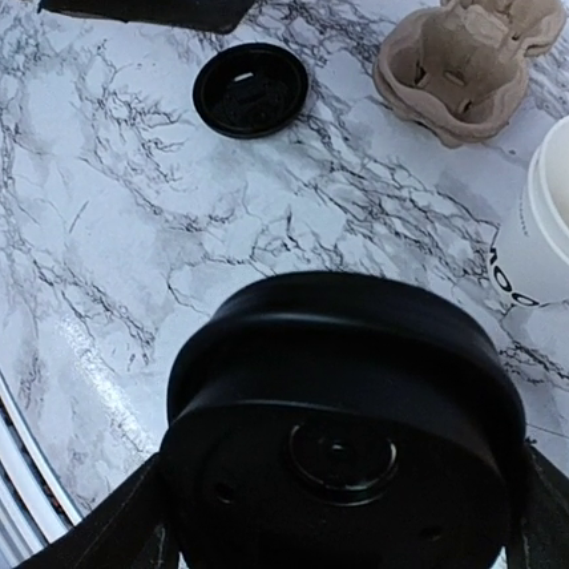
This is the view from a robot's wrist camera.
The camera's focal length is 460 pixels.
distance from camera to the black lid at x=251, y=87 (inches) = 14.0
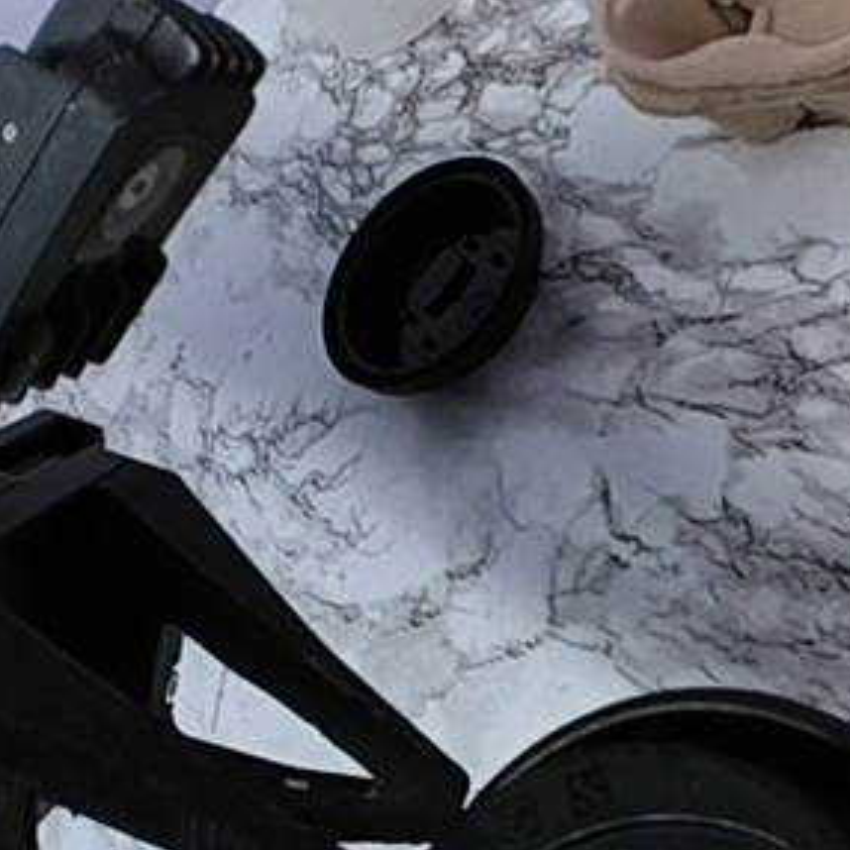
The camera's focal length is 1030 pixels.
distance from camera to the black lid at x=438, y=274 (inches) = 14.0
